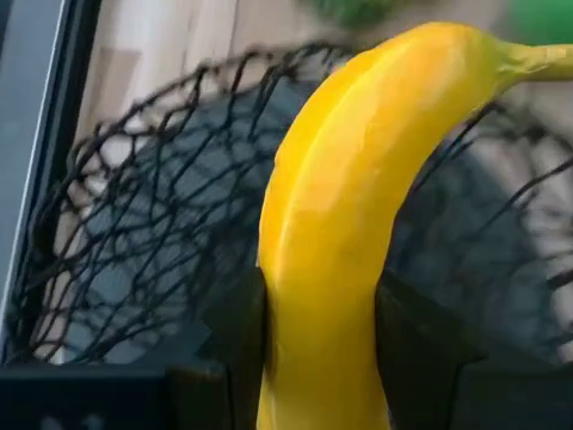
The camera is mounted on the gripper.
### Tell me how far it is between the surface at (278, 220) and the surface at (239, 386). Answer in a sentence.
The distance is about 4.1 centimetres.

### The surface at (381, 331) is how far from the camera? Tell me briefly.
About 9.1 centimetres from the camera.

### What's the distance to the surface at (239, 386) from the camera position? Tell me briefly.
About 6.6 centimetres.

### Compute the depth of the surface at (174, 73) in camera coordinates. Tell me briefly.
About 31.8 centimetres.

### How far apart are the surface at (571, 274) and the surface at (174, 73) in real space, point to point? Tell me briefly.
32.7 centimetres

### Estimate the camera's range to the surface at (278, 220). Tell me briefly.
About 9.6 centimetres.

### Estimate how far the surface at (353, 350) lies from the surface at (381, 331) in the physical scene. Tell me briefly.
Around 0.8 centimetres, point to point.

